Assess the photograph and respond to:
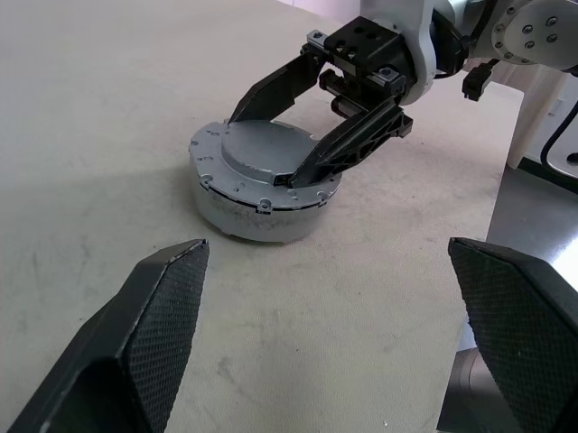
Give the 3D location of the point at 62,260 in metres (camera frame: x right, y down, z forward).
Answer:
(-0.127, 0.022, 0.195)

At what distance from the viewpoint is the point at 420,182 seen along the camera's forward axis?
0.320 m

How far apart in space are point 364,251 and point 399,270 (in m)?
0.026

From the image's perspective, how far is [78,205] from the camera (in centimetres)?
22.5

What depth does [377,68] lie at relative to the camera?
19.0 cm

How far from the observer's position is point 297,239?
0.239 metres

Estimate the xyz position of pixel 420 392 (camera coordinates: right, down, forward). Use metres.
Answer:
(0.065, 0.087, 0.179)

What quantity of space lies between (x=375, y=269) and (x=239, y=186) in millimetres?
104

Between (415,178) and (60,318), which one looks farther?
(415,178)

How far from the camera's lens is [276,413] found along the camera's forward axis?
0.158 metres

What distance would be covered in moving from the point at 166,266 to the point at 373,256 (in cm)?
18.7

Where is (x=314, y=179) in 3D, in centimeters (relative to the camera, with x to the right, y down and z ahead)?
(1.3, -2.2, 19.4)

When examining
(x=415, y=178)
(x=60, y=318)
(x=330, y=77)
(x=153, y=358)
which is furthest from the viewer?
(x=415, y=178)

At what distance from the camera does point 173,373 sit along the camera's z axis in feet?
0.243

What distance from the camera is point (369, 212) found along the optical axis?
0.910 ft

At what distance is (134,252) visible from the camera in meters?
0.206

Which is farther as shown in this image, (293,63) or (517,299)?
(293,63)

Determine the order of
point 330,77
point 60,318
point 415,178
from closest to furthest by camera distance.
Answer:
point 60,318, point 330,77, point 415,178

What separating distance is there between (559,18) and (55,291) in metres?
0.328

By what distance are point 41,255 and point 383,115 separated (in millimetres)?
202

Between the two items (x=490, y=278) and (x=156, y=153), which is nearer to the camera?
(x=490, y=278)

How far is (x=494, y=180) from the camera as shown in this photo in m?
0.349

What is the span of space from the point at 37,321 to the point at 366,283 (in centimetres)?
17.8
